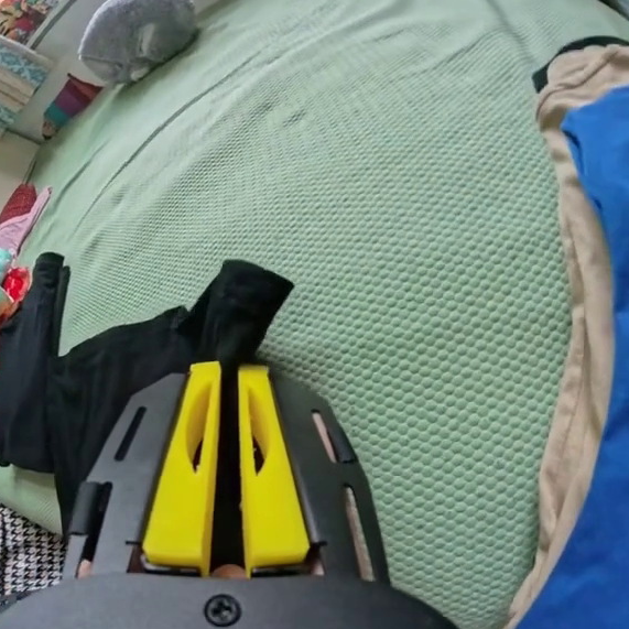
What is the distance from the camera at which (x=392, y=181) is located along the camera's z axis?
240 mm

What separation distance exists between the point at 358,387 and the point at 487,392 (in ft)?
0.269

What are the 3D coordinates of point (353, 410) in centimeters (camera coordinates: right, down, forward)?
(2.7, 6.1, 19.7)

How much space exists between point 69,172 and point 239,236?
2.754ft

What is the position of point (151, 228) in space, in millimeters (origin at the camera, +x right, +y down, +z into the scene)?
(-208, -123, 365)

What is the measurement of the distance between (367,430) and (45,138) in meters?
1.853

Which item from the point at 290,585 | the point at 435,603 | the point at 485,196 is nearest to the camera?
the point at 290,585

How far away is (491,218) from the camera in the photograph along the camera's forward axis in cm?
20.0

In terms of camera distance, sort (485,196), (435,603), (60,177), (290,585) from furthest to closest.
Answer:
(60,177) → (485,196) → (435,603) → (290,585)

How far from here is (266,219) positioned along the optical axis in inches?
11.14

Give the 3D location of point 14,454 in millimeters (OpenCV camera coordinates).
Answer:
(-503, 221, 311)

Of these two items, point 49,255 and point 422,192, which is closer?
point 422,192

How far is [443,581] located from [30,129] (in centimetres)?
197.7

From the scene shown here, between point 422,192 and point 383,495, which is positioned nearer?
point 383,495

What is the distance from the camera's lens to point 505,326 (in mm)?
178

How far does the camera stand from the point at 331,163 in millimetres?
274

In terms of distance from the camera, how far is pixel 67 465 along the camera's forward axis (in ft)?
0.912

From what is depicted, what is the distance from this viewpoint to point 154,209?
0.371 metres

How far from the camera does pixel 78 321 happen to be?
377mm

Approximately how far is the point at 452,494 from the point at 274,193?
0.283 metres

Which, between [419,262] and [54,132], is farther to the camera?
[54,132]

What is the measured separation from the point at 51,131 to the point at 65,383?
5.037 feet

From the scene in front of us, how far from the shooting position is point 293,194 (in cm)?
28.0
